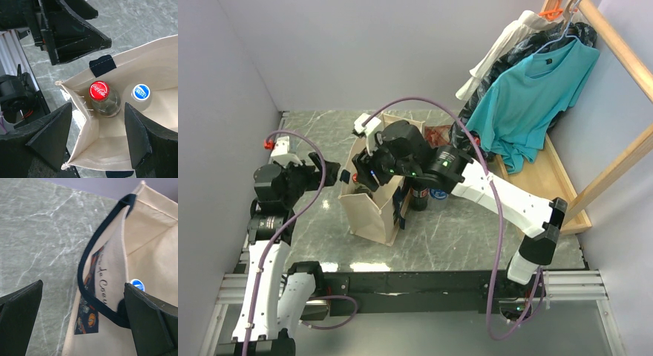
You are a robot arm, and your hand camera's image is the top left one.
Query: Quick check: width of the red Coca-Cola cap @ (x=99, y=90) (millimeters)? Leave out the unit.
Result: 26
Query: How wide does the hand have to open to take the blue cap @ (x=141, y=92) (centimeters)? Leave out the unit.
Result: 3.1
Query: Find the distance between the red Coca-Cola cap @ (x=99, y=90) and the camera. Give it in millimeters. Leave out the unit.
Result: 186
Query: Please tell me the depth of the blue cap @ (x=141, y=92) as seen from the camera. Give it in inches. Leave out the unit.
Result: 10.1
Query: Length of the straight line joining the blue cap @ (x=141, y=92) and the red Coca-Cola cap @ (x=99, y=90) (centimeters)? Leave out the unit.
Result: 9.9
